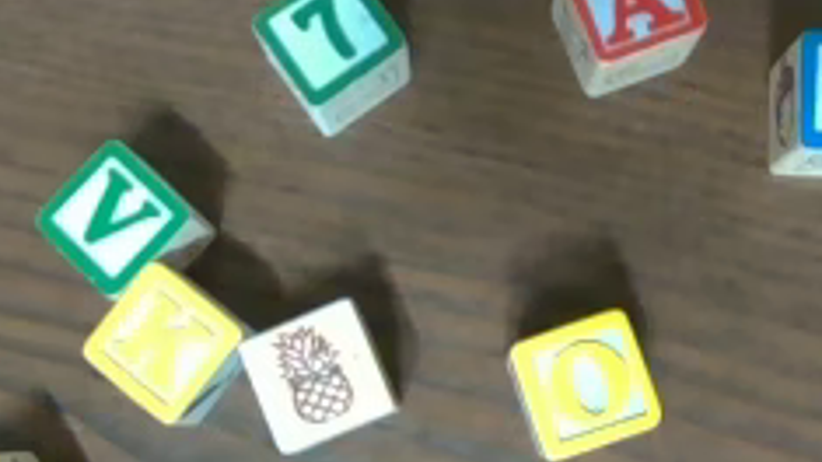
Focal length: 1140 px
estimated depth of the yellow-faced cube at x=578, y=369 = 275 mm
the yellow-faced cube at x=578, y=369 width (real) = 30 mm
